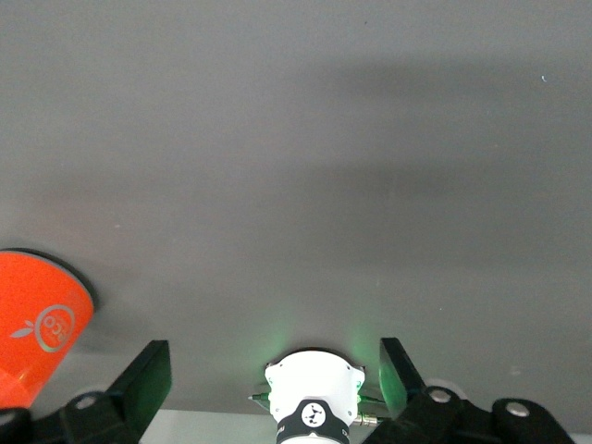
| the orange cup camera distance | 50 cm |
